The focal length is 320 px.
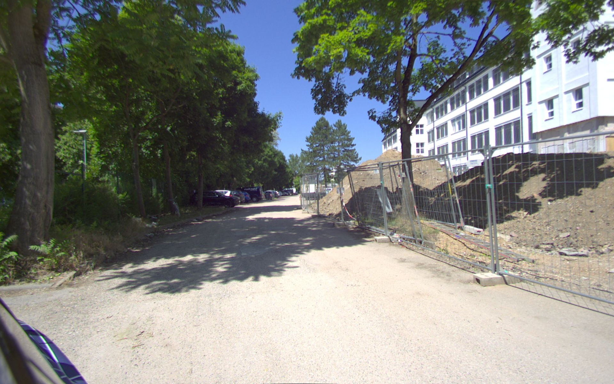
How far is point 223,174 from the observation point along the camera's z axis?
36.8 metres

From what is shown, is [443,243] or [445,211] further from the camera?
[445,211]

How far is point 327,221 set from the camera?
44.2 feet

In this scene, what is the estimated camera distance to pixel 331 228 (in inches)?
437

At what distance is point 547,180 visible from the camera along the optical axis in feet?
31.0

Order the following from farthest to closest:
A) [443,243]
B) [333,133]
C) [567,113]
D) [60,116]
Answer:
[333,133] → [567,113] → [60,116] → [443,243]

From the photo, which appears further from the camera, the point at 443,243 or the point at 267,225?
the point at 267,225

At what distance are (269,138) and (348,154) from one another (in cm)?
4900

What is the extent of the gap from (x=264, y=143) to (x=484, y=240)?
1798cm

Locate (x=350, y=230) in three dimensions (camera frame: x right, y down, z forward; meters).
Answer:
(1.60, 1.26, 10.48)

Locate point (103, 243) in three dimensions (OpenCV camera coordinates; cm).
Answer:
(-443, 113, 712)

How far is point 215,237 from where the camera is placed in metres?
9.87

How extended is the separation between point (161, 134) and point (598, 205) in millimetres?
18244

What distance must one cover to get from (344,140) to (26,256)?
219 feet

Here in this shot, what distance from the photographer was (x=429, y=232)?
312 inches

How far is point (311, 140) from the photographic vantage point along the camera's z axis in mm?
73840

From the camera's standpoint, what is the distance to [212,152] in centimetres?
1766

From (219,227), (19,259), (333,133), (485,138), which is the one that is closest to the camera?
(19,259)

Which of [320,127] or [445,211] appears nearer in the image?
[445,211]

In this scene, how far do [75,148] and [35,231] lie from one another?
1520 cm

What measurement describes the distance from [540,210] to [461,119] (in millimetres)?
49944

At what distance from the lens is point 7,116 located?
602 centimetres

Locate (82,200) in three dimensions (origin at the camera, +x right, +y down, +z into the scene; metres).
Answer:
(-5.74, 0.25, 8.35)
